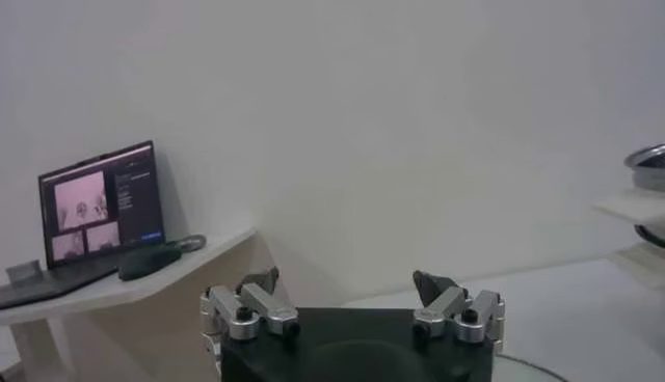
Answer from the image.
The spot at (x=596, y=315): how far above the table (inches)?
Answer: 0.0
